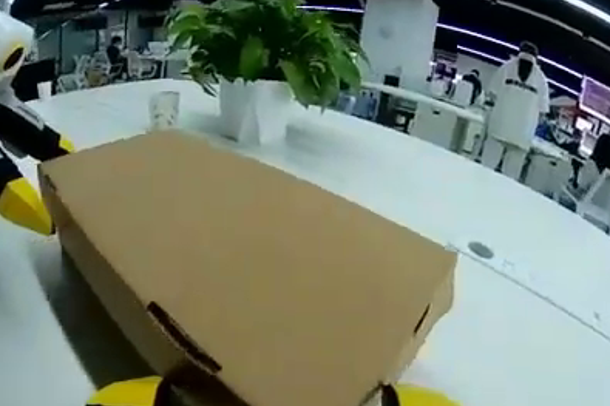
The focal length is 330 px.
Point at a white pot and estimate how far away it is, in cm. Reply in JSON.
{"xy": [254, 105], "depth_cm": 56.4}
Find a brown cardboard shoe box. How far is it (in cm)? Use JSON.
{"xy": [267, 294], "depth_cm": 12.1}
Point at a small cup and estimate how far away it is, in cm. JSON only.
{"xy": [164, 102], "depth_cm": 60.6}
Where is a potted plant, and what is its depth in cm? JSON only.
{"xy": [271, 54], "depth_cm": 48.7}
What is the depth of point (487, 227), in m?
0.434
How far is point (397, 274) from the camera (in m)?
0.133
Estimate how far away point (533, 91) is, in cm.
173.9
